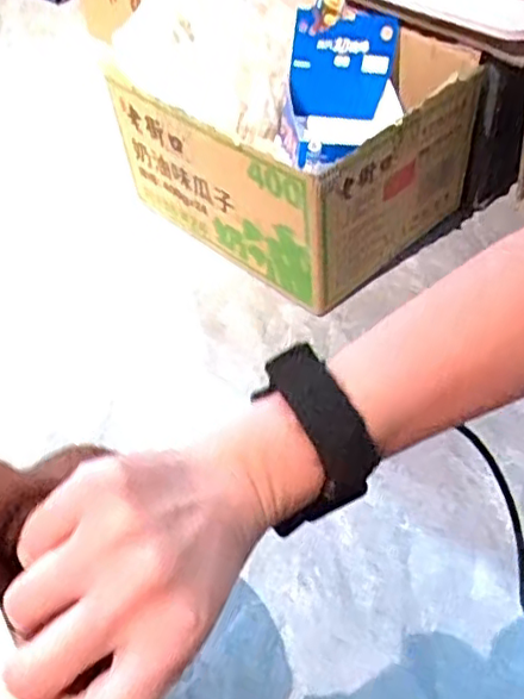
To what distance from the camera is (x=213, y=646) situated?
795mm

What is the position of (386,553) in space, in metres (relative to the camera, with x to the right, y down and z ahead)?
(0.146, 0.239, 0.846)

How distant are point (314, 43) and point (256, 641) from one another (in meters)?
0.846

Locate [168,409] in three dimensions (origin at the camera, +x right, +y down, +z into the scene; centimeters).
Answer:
(-12.9, 8.3, 102.0)

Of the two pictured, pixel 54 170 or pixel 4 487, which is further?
pixel 54 170

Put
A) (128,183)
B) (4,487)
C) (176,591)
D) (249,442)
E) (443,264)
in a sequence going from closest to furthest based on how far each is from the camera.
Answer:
(176,591) → (4,487) → (249,442) → (443,264) → (128,183)

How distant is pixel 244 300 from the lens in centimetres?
113.6

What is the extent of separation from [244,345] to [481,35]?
528 mm

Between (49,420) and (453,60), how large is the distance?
0.764m

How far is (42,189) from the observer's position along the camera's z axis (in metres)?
1.340

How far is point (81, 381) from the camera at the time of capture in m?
1.049

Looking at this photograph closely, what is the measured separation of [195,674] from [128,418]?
37.1 cm

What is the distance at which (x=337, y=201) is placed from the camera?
98.7 cm

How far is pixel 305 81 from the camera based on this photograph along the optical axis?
116.1cm

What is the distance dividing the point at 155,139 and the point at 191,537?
0.991 meters

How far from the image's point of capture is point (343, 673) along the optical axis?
0.767m

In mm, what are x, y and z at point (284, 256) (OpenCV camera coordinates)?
(32, -134, 1070)

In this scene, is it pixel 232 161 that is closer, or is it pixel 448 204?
pixel 232 161

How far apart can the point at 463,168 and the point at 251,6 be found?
1.313ft

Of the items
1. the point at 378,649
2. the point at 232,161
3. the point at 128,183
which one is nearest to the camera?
the point at 378,649

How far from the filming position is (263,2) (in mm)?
1111

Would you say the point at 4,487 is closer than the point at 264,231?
Yes

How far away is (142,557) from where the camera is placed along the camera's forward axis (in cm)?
23.8
